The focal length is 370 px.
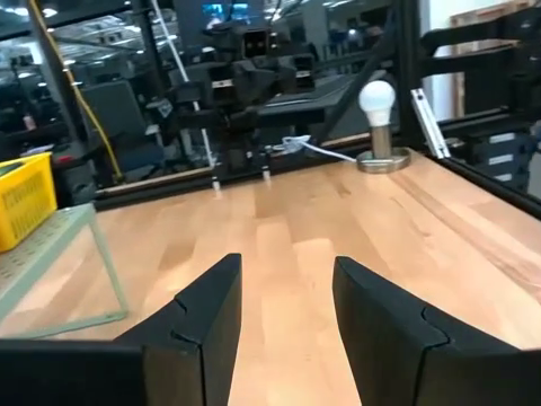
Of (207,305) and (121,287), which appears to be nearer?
(207,305)

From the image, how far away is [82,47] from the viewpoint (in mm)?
2226

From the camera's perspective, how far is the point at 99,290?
438mm

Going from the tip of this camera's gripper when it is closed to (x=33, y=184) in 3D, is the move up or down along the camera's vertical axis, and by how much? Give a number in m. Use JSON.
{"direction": "up", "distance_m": 0.037}

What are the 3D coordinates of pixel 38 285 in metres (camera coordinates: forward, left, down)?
(0.477, 0.316, 0.113)

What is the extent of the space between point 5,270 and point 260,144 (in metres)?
0.56

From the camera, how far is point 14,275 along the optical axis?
9.09 inches

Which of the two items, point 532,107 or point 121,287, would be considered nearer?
point 121,287

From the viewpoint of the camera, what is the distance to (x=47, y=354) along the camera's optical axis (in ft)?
0.11

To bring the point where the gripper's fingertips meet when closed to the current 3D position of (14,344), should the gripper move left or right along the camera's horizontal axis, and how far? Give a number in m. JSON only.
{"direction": "left", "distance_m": 0.029}

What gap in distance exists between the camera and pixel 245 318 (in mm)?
344

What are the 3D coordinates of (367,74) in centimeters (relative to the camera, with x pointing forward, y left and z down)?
(71.8, -18.8, -24.8)

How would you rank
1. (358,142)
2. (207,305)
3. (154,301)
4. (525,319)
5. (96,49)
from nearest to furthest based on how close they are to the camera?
(207,305)
(525,319)
(154,301)
(358,142)
(96,49)

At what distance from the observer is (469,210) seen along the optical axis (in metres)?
0.45

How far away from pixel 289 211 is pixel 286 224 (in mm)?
41

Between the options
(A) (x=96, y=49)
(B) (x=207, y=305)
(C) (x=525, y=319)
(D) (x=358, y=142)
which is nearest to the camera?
(B) (x=207, y=305)

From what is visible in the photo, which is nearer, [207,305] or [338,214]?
[207,305]

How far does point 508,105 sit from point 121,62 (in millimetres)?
2199

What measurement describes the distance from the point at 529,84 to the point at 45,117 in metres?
2.72

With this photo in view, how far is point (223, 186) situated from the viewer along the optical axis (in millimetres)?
688

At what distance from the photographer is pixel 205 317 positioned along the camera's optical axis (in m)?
0.07

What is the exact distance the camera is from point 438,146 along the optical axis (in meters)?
0.66

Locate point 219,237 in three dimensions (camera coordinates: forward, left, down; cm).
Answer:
(50.4, 7.2, 4.8)

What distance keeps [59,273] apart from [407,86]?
69.6 cm

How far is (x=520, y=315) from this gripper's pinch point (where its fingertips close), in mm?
266

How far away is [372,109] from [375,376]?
629mm

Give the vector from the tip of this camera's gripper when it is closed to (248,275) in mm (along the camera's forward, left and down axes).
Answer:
(295, 29, 61)
